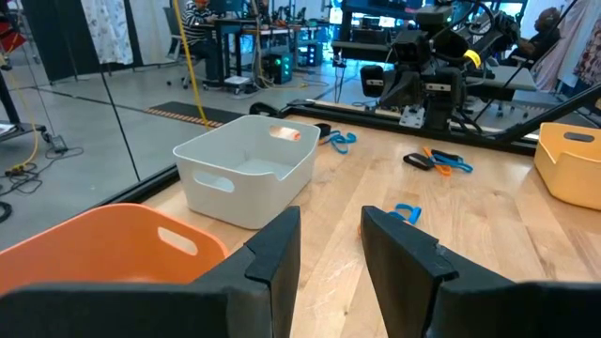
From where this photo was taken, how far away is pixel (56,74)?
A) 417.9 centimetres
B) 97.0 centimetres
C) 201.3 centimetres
A
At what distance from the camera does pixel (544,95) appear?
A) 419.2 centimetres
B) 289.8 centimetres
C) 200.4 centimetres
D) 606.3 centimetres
A
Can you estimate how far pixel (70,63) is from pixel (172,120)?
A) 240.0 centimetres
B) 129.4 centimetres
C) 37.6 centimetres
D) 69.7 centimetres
A
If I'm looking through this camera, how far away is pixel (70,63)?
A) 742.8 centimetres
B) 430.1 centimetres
B
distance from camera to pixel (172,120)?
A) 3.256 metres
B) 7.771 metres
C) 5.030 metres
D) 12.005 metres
A
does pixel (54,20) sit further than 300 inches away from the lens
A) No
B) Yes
A
